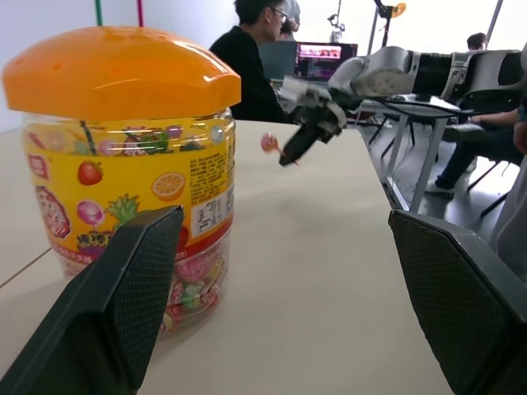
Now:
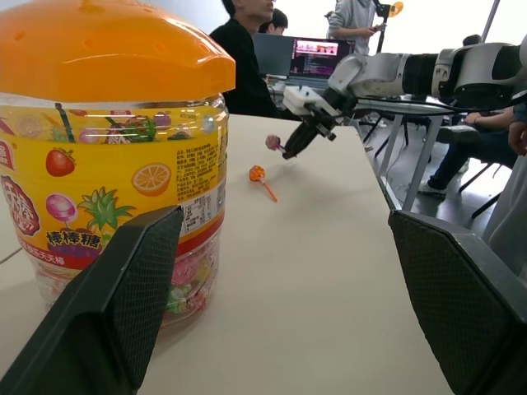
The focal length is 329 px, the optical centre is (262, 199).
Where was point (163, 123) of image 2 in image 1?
[177, 136]
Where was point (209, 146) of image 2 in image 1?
[218, 155]
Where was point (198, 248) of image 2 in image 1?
[210, 247]
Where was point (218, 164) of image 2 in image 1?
[227, 171]
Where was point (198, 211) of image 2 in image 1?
[209, 213]
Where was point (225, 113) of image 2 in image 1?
[232, 124]
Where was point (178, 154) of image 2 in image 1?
[191, 163]
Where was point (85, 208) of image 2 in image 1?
[110, 213]
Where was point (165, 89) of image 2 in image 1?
[178, 106]
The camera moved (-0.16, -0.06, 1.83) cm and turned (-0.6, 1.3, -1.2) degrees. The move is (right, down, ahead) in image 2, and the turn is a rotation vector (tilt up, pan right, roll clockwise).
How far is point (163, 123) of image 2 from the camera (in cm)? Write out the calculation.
Match in image 1: (177, 136)
Lens distortion: small
With the camera's turn undone = (177, 136) rotated by (0.6, -1.3, 1.2) degrees = (170, 130)
Shift in x = 170 - 163 = 7 px, too small to triangulate
Depth by eye ≈ 14.9 cm
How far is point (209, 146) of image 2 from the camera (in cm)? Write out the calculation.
Match in image 1: (218, 155)
Lens distortion: small
With the camera's turn undone = (218, 155) rotated by (0.6, -1.3, 1.2) degrees = (211, 150)
Shift in y = 150 - 146 = 4 px, too small to triangulate
Depth by eye ≈ 17.3 cm
